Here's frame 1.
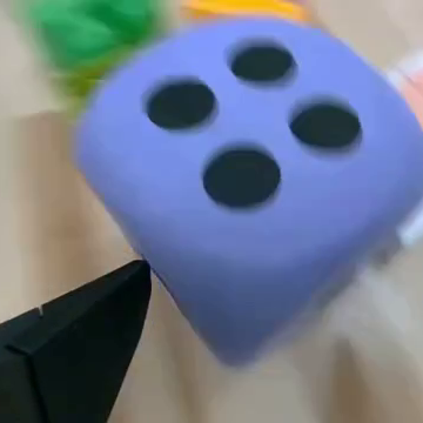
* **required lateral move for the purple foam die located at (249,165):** left
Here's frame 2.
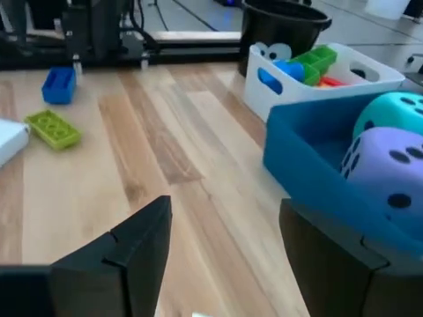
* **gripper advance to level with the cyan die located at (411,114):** 20.8 centimetres
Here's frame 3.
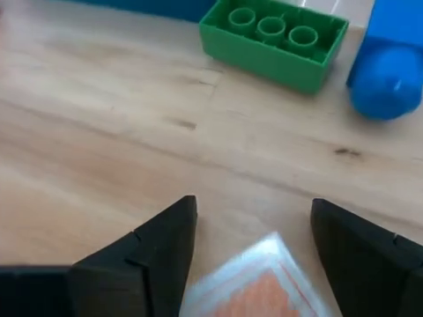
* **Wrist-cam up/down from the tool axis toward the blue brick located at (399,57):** up
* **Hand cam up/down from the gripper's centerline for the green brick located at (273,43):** up
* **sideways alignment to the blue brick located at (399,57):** right 5.5 centimetres
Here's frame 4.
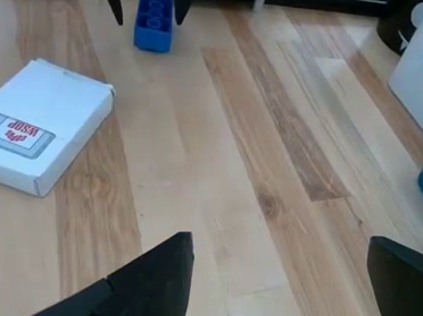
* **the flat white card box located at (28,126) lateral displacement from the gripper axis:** left 14.9 centimetres
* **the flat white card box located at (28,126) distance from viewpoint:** 23.3 centimetres
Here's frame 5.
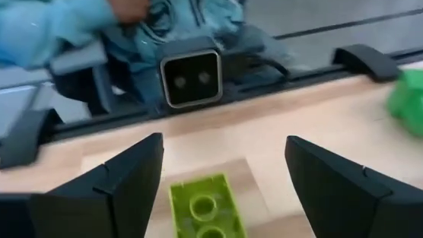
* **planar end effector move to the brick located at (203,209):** left 1.0 centimetres; down 3.9 centimetres
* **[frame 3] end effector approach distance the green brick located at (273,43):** 5.2 centimetres
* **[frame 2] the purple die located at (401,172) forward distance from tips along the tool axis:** 11.4 centimetres
